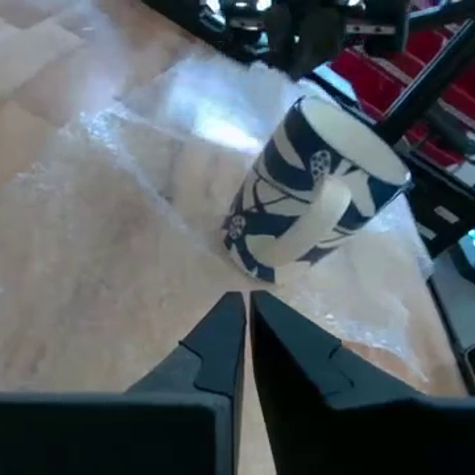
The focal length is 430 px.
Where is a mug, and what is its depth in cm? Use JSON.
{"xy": [327, 176], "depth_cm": 23.2}
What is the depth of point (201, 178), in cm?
35.2
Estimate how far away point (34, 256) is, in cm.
21.7
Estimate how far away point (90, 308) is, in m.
0.213
